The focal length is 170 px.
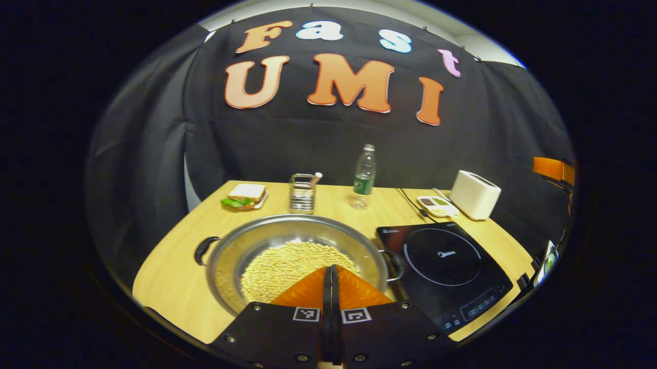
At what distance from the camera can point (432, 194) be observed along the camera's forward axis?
0.682 metres

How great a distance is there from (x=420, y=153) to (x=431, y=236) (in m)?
0.593

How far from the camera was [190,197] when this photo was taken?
2.220ft

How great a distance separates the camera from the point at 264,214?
452mm

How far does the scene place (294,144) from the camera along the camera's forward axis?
0.706 m

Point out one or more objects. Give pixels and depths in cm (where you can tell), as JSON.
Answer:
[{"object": "black induction cooktop", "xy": [446, 261], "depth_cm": 22.9}, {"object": "steel pot", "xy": [240, 246], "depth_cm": 23.8}, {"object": "wire holder", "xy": [301, 193]}, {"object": "white toaster", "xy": [475, 195]}, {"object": "wooden table", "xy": [169, 266]}, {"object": "water bottle", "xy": [363, 178]}]

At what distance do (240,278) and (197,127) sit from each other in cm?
85.7

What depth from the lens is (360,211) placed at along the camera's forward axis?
506 millimetres

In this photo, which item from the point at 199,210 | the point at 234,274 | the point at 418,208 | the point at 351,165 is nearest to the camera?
the point at 234,274

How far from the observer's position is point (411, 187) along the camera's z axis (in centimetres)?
83.2

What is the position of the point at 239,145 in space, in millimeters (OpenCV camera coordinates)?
(-431, -236, 696)

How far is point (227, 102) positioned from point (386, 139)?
0.807m

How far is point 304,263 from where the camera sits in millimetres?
255

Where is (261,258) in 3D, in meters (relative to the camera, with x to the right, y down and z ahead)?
(-0.118, 0.142, 0.247)

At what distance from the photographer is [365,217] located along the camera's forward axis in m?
0.476

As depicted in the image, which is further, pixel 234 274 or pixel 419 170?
pixel 419 170

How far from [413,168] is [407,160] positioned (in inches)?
2.65

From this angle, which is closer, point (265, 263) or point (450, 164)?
point (265, 263)
